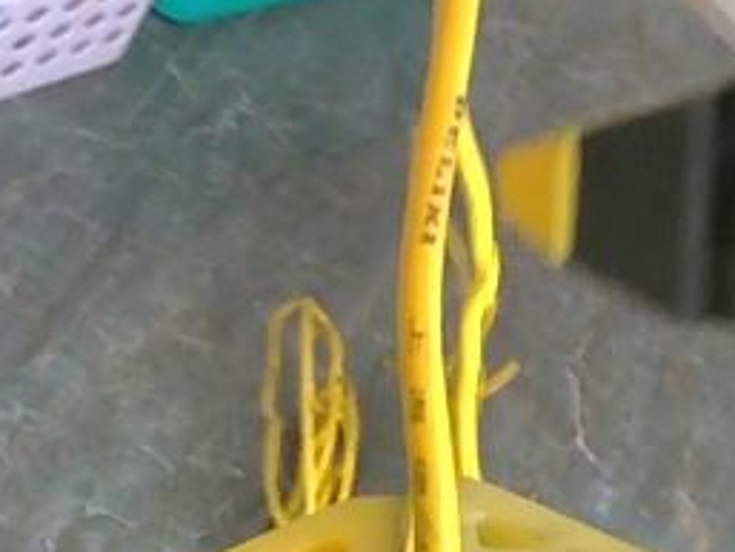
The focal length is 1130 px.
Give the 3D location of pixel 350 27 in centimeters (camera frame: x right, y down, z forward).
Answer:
(-0.8, -11.7, 52.1)

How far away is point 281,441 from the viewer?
388 millimetres

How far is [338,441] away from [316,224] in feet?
0.306

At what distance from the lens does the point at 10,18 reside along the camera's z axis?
35.5 centimetres

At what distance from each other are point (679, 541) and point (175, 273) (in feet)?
0.720

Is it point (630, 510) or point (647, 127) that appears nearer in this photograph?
point (647, 127)

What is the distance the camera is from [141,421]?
37.0 centimetres

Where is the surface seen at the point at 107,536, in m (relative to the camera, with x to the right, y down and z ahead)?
(-0.076, 0.075, 0.345)

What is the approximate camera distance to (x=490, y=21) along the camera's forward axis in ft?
1.891

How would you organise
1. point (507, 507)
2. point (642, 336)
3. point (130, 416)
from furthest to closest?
point (642, 336)
point (130, 416)
point (507, 507)

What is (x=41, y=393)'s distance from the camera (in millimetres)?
359

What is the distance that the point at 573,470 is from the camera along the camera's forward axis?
441 mm

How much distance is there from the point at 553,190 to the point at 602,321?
0.706 ft

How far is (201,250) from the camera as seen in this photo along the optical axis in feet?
1.362

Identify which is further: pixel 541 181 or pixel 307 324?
pixel 307 324

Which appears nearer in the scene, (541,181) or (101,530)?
(541,181)

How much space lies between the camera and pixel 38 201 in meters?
0.394

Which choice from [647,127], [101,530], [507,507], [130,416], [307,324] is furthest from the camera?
[307,324]

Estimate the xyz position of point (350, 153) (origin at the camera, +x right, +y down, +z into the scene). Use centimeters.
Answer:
(-0.7, -5.3, 47.6)

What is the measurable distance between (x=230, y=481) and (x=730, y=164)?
19.0 centimetres

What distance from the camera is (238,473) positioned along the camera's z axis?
376 mm

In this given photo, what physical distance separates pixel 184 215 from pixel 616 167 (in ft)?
0.627

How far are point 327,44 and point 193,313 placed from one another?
0.543ft
